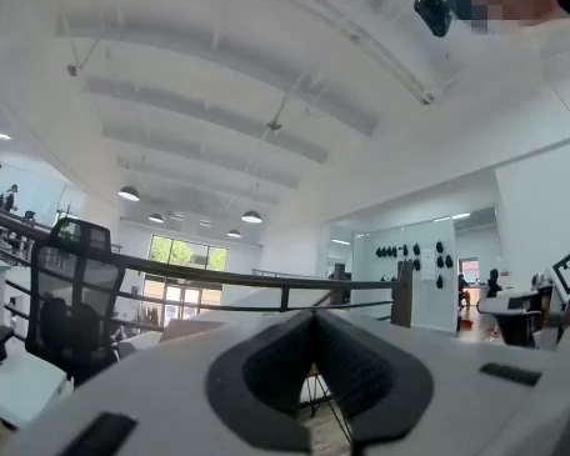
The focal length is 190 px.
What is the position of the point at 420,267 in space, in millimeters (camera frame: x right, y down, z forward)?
(2978, 938, 3496)

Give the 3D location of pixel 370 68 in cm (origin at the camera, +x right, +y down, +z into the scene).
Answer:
(110.0, -218.4, 187.6)

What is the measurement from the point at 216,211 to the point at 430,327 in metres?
7.21

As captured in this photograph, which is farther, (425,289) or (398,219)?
(398,219)

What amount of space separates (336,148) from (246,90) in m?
2.25

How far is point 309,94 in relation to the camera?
254.6cm

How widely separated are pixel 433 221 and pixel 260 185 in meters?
4.87

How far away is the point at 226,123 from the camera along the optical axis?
11.331ft

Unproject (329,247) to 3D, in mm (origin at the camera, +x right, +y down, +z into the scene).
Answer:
(1196, 553, 4984)

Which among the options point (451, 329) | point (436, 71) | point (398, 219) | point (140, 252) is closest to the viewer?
point (436, 71)

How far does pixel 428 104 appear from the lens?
1900mm

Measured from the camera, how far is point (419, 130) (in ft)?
6.75

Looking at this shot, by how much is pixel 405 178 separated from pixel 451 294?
2603 millimetres

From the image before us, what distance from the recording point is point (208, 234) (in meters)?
6.61

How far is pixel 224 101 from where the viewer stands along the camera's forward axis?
305.1 cm

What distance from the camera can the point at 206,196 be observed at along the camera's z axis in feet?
21.24

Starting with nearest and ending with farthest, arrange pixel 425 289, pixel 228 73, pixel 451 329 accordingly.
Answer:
1. pixel 228 73
2. pixel 451 329
3. pixel 425 289

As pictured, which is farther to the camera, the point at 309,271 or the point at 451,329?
the point at 309,271

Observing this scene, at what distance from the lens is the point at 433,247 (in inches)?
129.96

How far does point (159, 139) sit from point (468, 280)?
365.08 inches

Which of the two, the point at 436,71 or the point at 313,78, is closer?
the point at 436,71

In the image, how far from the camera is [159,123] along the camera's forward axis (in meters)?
3.57

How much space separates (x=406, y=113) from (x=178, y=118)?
439.7cm
